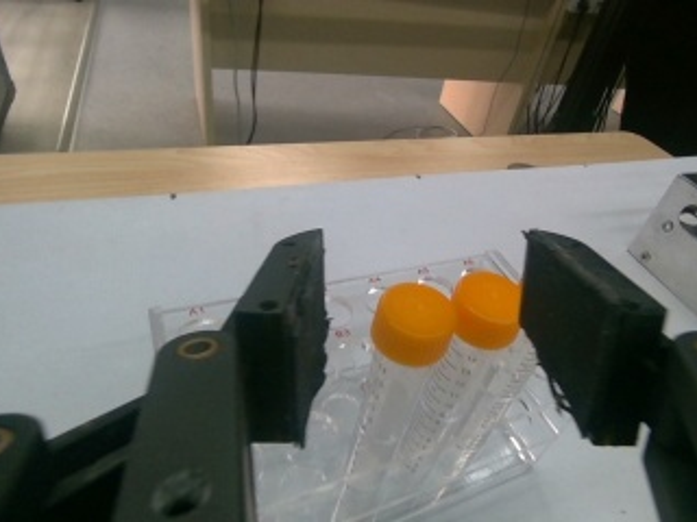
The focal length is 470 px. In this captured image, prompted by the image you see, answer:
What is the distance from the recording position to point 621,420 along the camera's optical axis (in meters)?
0.072

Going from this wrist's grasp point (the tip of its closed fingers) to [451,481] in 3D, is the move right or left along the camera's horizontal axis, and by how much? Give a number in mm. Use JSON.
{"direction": "right", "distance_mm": 30}

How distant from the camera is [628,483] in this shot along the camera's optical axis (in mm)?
219

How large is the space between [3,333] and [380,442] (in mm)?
202

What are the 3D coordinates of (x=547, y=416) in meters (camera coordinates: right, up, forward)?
(0.105, -0.082, 0.243)

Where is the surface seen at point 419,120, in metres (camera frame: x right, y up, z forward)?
(0.330, 0.650, 2.163)

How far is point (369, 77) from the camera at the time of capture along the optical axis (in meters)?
2.472

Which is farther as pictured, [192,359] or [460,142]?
[460,142]

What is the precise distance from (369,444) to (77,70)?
239.0 centimetres

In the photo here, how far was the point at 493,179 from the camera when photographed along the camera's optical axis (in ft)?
1.400

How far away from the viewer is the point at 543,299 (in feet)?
0.301

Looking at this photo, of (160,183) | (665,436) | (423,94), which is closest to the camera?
(665,436)

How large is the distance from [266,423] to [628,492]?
0.714 feet

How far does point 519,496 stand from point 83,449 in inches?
7.89

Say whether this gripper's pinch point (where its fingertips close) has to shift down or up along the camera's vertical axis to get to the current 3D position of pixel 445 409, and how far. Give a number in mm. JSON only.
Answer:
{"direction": "down", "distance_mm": 42}

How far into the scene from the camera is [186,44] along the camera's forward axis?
8.141ft

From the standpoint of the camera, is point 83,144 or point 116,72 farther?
point 116,72

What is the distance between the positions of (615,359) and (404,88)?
8.358 feet

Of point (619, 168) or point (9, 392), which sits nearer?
point (9, 392)

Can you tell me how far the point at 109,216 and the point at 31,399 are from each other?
136 millimetres

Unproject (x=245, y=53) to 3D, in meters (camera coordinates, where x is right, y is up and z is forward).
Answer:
(-0.295, 0.599, 1.370)

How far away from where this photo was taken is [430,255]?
13.03 inches

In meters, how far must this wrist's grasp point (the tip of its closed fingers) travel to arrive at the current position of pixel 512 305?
0.032

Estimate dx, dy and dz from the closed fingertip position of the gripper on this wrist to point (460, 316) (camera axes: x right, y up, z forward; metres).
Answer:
(0.014, -0.009, 0.015)

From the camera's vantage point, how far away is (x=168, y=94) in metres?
2.001

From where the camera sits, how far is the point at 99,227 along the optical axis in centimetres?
30.6

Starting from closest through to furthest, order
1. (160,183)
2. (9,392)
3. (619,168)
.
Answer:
1. (9,392)
2. (160,183)
3. (619,168)
